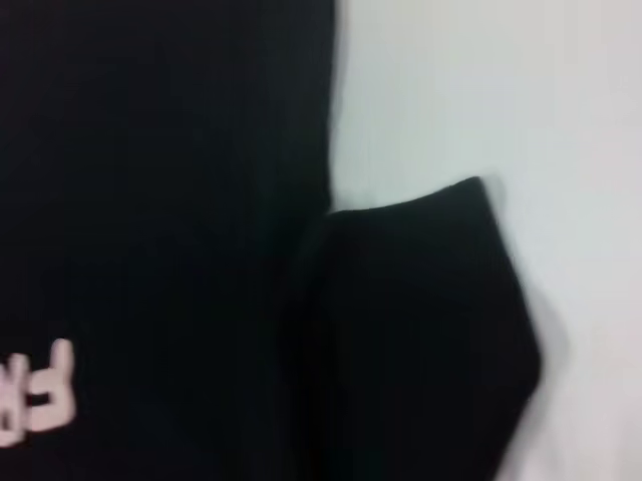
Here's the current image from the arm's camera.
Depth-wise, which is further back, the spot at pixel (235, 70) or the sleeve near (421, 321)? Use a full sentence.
As for the spot at pixel (235, 70) and the sleeve near (421, 321), the farther away is the spot at pixel (235, 70).
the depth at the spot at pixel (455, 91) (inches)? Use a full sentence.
The spot at pixel (455, 91) appears at a camera distance of 10.5 in.
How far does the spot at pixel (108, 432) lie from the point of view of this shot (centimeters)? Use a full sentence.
The z-distance from the camera to the spot at pixel (108, 432) is 30.7 cm.
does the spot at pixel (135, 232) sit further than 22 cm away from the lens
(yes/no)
yes
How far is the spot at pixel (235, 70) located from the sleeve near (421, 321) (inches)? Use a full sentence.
Going straight from the spot at pixel (235, 70) to the sleeve near (421, 321) covers 7.2 in.
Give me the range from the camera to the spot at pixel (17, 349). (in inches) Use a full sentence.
In this image, the depth of the spot at pixel (17, 349) is roughly 14.2 in.
